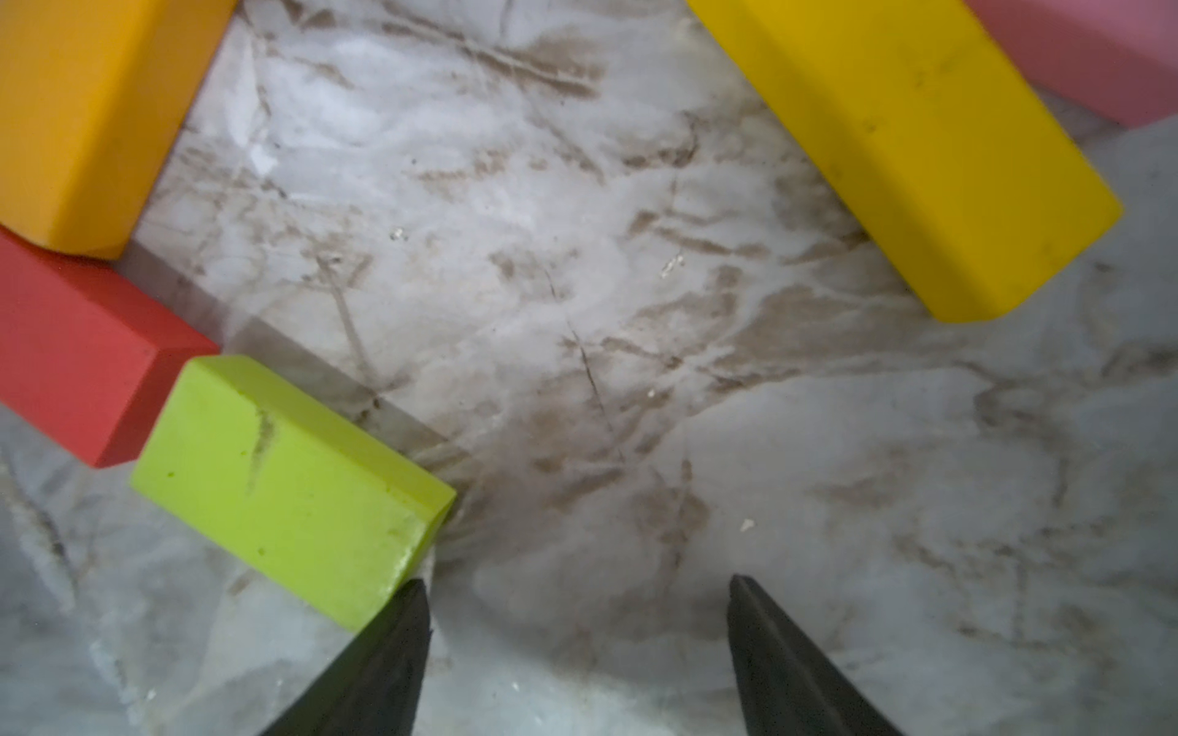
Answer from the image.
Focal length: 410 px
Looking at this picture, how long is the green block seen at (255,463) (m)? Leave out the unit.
0.058

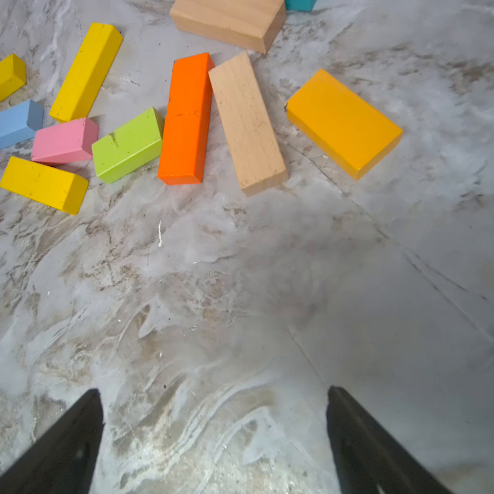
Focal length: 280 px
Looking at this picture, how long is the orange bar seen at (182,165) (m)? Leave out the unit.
0.091

